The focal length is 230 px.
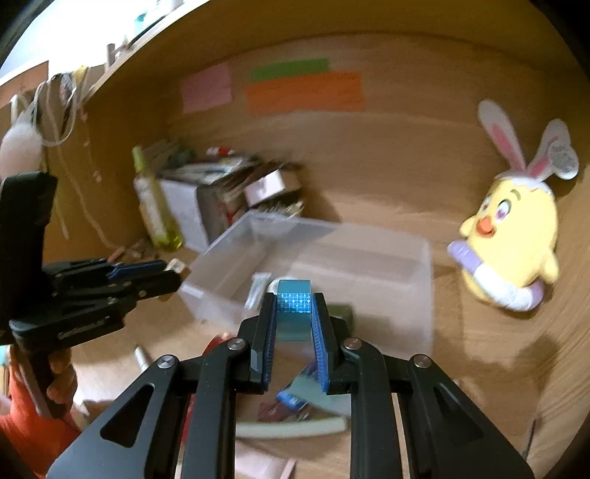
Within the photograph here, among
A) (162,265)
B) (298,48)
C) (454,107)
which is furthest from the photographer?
(298,48)

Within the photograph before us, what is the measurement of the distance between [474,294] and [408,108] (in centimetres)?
28.9

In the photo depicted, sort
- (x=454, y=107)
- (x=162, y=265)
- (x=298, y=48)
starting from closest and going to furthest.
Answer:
(x=162, y=265), (x=454, y=107), (x=298, y=48)

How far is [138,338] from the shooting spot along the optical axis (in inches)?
9.89

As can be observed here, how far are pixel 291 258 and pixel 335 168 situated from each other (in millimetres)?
170

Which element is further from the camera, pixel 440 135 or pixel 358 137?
pixel 358 137

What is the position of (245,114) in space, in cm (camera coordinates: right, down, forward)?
(-8.4, -24.5, 37.3)

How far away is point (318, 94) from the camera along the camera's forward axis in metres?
0.303

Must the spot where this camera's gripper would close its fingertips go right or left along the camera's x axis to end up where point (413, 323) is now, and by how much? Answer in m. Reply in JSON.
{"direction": "right", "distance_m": 0.139}

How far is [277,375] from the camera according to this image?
21.0 cm

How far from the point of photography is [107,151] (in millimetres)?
342

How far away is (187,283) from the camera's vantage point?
241 mm

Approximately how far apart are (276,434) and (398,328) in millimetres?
178

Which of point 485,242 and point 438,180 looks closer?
point 485,242

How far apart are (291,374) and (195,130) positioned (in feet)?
1.649

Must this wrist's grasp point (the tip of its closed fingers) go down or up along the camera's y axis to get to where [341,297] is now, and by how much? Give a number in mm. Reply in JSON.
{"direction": "down", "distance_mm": 33}

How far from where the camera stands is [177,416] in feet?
0.159

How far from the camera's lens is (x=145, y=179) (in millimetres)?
328

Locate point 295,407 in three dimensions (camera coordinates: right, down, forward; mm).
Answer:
(5, 153, 175)

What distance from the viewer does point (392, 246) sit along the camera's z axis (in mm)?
268

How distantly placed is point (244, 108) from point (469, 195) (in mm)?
425

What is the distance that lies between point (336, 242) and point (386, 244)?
0.068m

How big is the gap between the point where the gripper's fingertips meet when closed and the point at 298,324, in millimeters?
15

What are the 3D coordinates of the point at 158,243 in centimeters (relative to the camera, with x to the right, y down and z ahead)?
(-27.4, -0.3, 41.5)

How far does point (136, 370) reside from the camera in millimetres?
209

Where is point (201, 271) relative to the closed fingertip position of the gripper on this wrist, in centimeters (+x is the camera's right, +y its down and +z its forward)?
(-10.8, -0.5, 13.0)

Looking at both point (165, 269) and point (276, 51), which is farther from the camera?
point (276, 51)
